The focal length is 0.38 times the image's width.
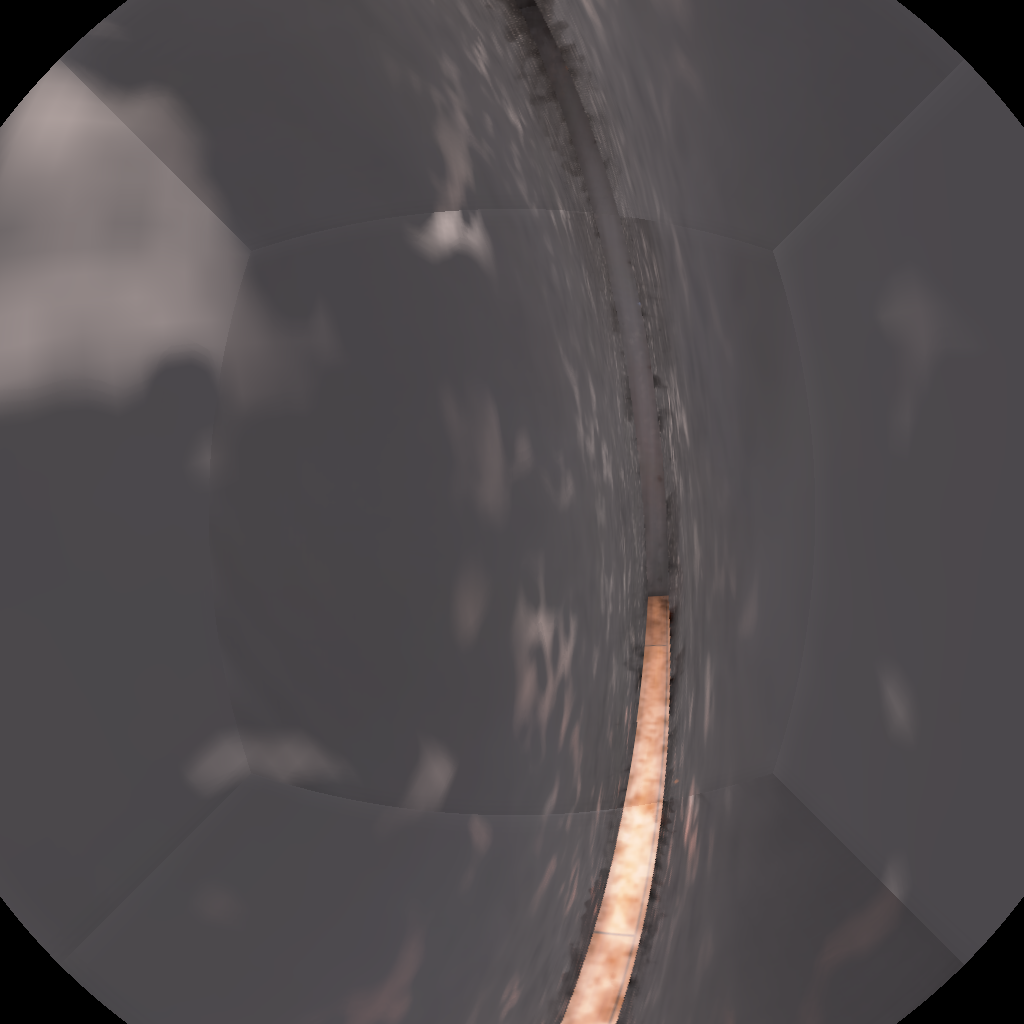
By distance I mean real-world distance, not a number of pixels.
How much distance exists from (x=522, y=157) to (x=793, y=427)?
28.5 centimetres

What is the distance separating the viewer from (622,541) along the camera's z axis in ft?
1.635

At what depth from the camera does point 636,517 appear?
84.2 centimetres

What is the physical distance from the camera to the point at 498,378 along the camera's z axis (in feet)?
0.429

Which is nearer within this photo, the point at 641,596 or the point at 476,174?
the point at 476,174

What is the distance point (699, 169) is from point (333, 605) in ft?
0.465

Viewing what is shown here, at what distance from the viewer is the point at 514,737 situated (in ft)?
0.402

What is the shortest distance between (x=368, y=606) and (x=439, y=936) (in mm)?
105

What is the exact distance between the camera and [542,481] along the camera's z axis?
0.562 feet

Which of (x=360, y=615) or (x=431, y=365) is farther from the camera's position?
(x=431, y=365)

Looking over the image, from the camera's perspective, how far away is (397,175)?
7.3cm

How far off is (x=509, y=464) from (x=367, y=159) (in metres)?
0.107

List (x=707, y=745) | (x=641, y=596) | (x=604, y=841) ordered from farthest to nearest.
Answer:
(x=641, y=596) → (x=604, y=841) → (x=707, y=745)

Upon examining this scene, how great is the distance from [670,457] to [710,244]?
57.8 cm

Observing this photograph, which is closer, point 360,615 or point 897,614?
point 897,614

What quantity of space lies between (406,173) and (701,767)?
0.303 m

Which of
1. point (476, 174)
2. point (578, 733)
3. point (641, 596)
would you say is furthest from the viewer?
point (641, 596)

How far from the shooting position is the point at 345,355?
62mm

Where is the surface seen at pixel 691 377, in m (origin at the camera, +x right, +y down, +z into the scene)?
(0.111, -0.083, 0.210)

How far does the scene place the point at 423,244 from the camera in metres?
0.086

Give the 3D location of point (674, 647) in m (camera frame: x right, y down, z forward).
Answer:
(0.341, 0.284, 0.727)

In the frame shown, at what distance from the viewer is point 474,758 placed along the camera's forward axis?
0.095 metres

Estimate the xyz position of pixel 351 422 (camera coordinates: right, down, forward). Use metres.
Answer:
(-0.029, -0.016, 0.064)
